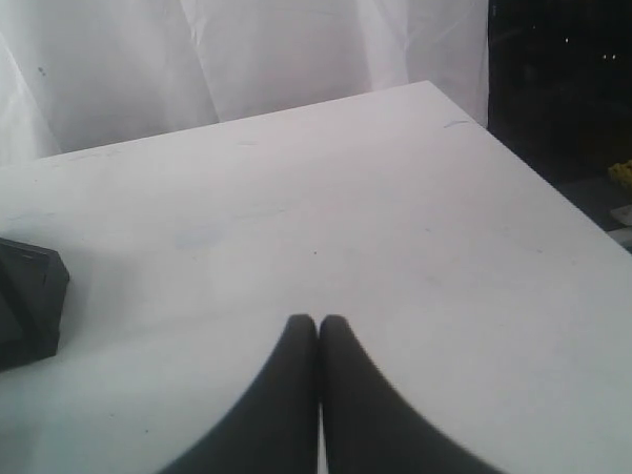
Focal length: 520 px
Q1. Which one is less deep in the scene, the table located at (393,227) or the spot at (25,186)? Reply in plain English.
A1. Looks like the table located at (393,227).

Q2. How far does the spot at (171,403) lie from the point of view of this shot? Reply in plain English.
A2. Roughly 31.8cm.

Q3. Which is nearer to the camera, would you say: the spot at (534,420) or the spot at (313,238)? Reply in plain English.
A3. I'd say the spot at (534,420).

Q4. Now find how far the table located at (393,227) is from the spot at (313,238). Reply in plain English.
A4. Roughly 6.8cm.

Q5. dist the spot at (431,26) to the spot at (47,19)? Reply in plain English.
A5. Estimated: 47.9cm.

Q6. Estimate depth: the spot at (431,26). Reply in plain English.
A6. Approximately 69.1cm.

